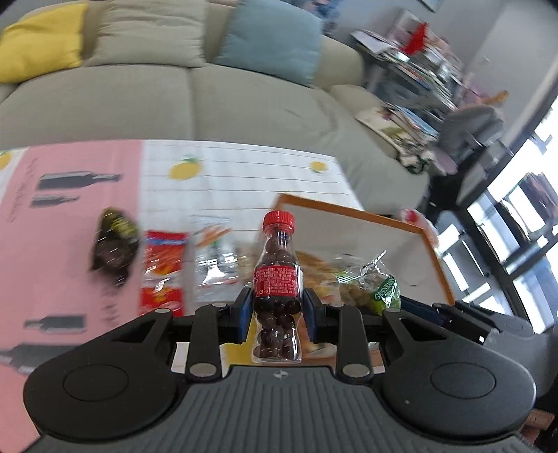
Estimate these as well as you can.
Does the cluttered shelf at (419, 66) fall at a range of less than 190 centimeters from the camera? yes
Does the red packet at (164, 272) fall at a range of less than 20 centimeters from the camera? no
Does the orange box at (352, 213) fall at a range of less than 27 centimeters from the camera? no
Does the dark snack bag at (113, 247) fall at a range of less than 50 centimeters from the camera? yes
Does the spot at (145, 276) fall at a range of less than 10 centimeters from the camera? no
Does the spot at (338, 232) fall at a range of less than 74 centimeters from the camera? yes
